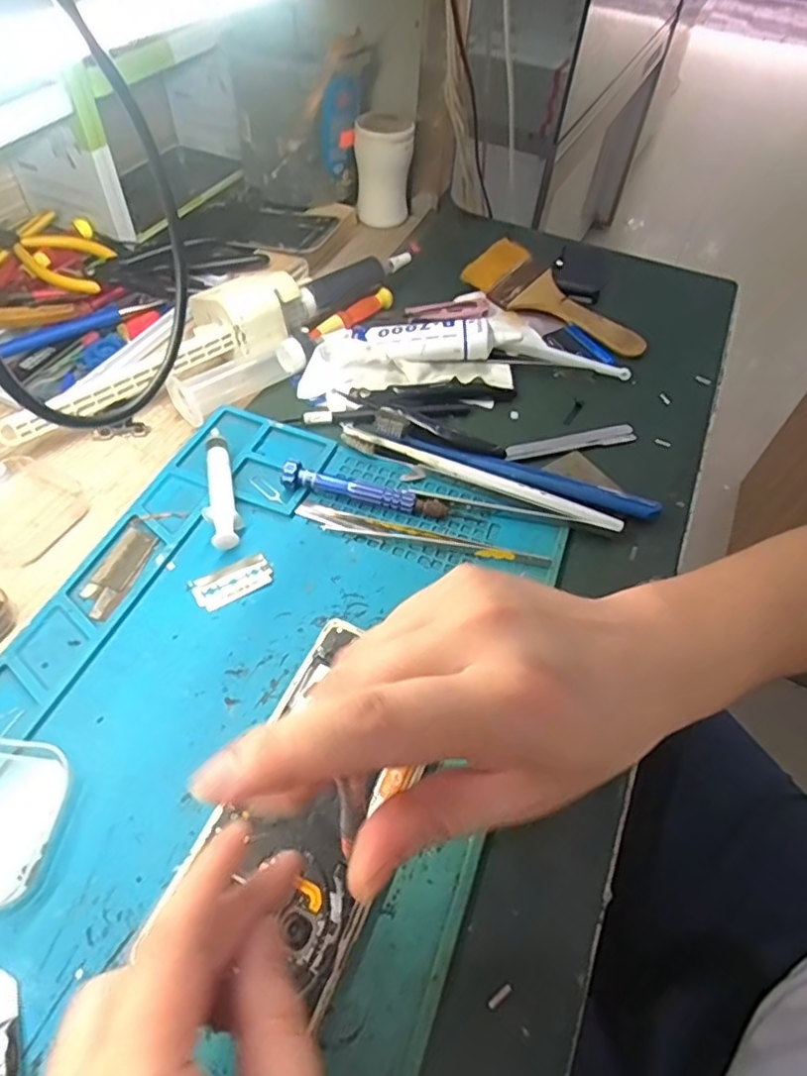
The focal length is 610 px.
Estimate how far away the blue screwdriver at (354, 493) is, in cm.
37.1
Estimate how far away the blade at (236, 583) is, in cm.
33.6
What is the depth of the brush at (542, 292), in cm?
50.8
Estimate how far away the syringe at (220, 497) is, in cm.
36.8
